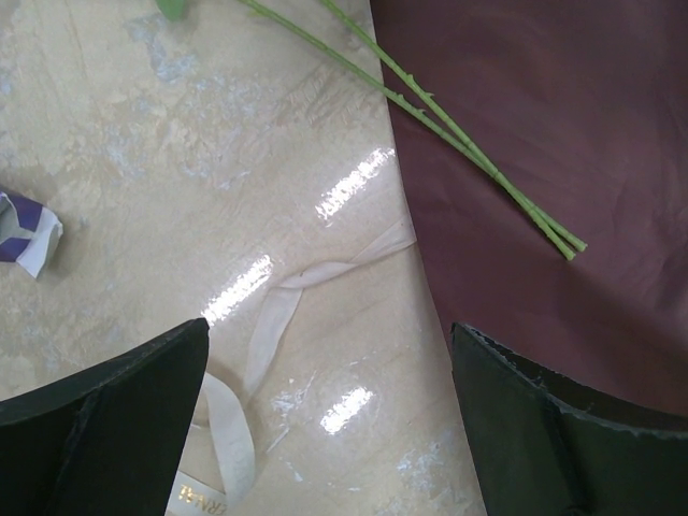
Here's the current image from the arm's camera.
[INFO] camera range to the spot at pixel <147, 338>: 314 millimetres
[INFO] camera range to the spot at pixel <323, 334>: 318 millimetres
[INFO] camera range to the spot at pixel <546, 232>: 320 millimetres
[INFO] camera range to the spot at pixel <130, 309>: 313 millimetres
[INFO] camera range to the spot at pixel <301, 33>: 305 millimetres
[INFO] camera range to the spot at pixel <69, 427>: 73 millimetres
